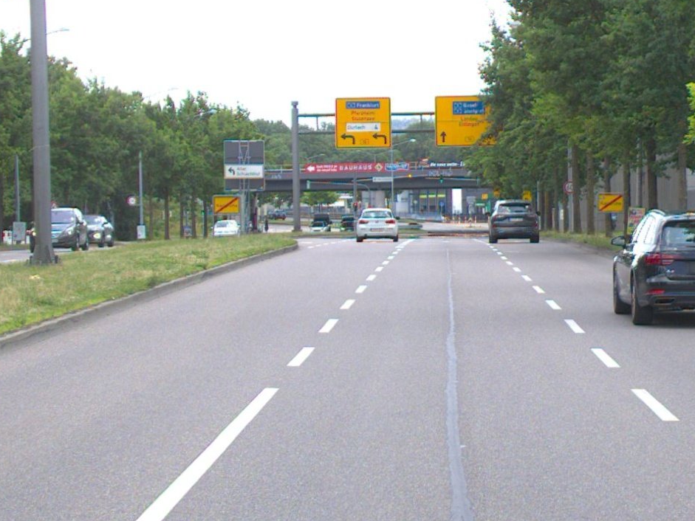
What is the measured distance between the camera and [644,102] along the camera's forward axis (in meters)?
70.5

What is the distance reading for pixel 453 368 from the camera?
23112mm

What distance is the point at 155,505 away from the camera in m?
12.6

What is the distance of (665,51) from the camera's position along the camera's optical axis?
207 ft

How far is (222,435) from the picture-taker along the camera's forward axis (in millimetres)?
16533

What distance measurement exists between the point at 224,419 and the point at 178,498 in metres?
4.75

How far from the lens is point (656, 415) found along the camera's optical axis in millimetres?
18202

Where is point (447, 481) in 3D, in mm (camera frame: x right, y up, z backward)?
(550, -1213, -13959)

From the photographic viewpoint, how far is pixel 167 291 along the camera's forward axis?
37.8 m

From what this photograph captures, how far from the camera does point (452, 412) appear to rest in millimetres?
18367

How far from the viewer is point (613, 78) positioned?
235 feet

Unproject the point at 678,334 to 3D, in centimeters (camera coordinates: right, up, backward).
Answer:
(375, -84, -2860)

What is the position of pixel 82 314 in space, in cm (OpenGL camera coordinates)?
(-311, -63, -2983)
